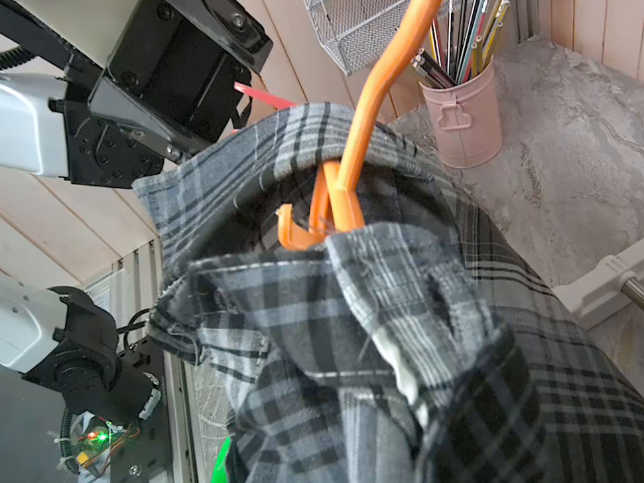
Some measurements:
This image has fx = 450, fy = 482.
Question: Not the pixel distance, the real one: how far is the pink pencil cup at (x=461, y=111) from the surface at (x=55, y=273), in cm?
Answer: Around 69.5 cm.

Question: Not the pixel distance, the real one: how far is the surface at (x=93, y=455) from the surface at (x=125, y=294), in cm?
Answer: Around 26.9 cm.

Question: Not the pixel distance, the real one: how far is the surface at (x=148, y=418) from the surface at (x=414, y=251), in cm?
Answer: Around 55.4 cm.

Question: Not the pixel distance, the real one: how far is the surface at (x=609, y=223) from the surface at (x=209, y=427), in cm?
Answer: Around 49.7 cm.

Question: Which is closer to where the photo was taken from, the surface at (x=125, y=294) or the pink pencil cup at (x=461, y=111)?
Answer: The pink pencil cup at (x=461, y=111) is in front.

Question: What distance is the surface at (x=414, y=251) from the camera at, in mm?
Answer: Maybe 85 mm.

